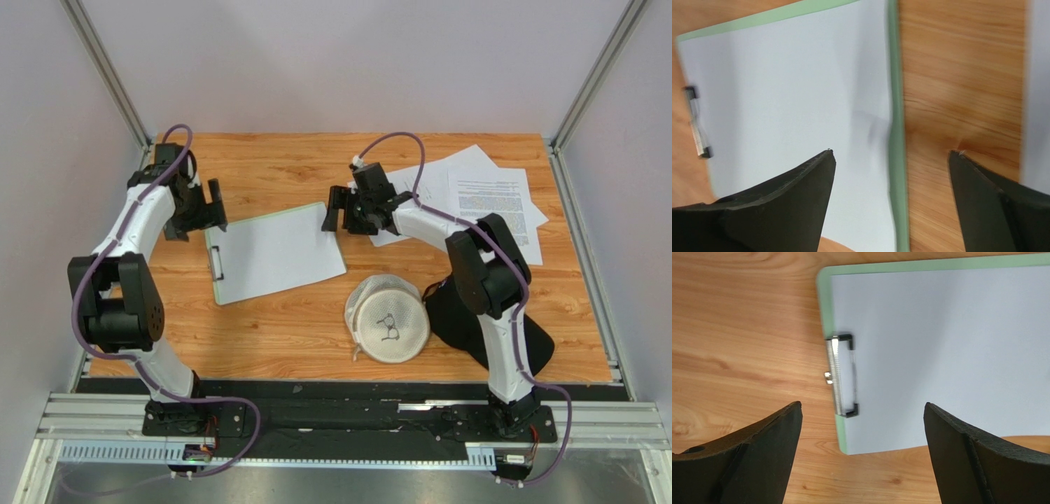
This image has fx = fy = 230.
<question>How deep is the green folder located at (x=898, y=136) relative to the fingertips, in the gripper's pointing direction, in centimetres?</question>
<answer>2.6 cm</answer>
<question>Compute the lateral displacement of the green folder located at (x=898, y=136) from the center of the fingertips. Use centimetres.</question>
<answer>Right by 0.5 cm</answer>
